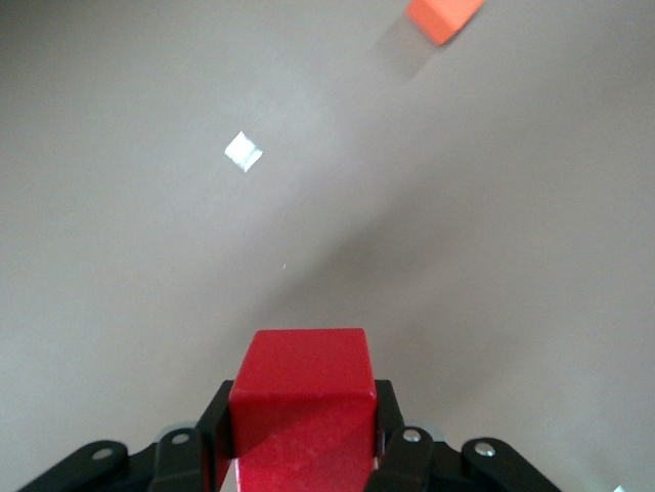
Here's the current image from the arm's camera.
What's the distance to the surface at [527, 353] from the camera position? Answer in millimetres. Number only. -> 481
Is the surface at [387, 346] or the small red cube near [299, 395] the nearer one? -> small red cube near [299, 395]
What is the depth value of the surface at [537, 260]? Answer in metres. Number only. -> 0.459
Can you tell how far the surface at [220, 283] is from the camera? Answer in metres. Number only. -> 0.431
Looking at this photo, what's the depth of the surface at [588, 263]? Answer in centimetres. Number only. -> 46.5
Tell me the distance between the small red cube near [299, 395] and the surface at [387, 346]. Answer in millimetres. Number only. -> 348
